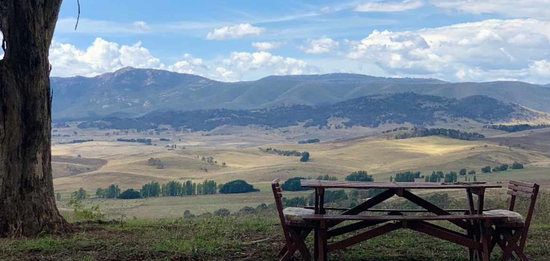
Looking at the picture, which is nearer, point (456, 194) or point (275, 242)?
point (275, 242)

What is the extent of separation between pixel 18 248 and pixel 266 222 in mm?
5307

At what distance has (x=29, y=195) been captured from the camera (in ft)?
33.7

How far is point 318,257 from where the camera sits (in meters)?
8.24

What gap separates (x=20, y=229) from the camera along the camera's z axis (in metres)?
10.1

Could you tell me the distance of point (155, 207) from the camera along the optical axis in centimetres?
4453

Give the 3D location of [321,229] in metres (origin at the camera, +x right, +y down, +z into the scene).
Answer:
(0.64, 1.36, 8.11)

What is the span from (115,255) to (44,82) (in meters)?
3.88

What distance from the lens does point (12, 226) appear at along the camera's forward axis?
10104 millimetres

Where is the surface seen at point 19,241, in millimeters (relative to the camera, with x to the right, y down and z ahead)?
(-4161, 1802, 9548)

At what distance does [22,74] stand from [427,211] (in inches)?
287

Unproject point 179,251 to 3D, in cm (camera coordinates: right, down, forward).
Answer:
(-145, 184, 898)

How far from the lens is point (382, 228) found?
8.24m

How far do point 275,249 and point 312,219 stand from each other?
175cm

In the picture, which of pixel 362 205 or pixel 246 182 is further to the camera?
pixel 246 182

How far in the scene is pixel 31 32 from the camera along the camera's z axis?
10.5 meters

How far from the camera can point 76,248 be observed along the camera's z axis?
9.13 metres

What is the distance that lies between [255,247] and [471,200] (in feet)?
11.4

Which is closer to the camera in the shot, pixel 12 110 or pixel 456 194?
pixel 12 110

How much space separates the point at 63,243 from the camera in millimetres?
9552

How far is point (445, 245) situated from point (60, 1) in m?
8.30

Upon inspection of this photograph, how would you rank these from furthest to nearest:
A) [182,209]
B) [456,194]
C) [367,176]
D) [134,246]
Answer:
[367,176]
[182,209]
[456,194]
[134,246]

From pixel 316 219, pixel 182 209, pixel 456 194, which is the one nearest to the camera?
pixel 316 219
